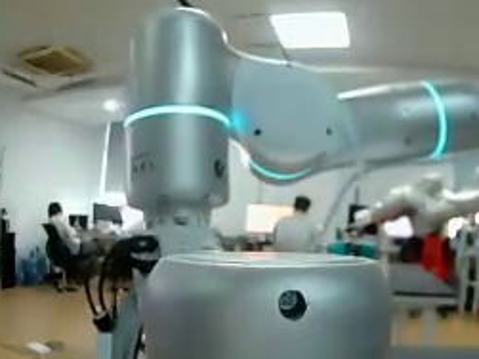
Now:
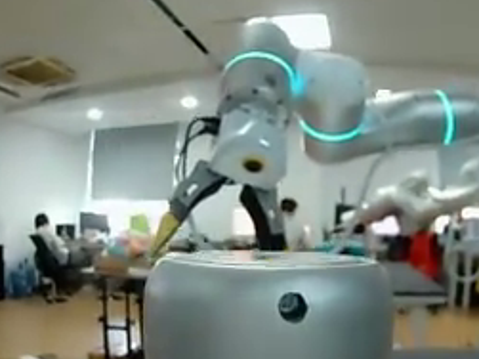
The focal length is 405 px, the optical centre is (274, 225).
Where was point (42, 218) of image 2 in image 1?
[56, 207]
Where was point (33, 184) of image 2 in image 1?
[47, 173]
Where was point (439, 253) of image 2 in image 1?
[451, 256]
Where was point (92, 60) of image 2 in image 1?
[110, 51]
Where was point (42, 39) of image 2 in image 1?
[61, 29]
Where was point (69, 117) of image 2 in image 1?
[85, 108]
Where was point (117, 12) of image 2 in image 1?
[136, 4]
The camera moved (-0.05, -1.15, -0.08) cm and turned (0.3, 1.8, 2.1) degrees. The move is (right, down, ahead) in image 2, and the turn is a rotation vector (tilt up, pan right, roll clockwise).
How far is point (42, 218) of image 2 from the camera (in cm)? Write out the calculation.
Match in image 1: (56, 207)
Lens distortion: too large to triangulate
Estimated depth ≈ 485.9 cm
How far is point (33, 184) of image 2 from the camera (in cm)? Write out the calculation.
Match in image 1: (47, 173)
Lens distortion: too large to triangulate
Estimated depth ≈ 485.8 cm
